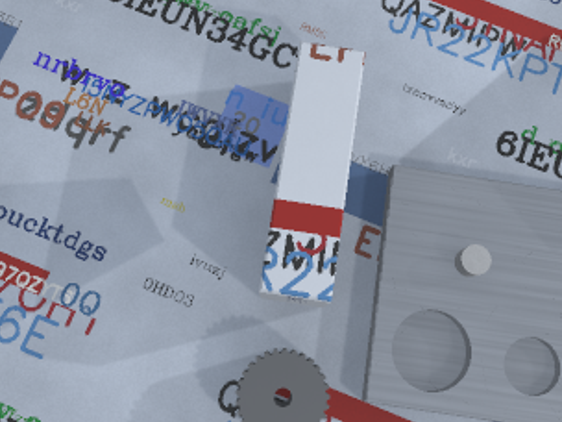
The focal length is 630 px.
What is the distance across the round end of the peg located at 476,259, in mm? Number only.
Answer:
10
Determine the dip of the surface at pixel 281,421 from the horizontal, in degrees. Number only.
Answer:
0
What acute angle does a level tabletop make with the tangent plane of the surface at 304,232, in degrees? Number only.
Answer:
0
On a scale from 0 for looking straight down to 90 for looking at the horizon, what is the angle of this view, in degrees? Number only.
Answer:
11
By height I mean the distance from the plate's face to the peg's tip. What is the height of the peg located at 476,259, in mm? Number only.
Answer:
8
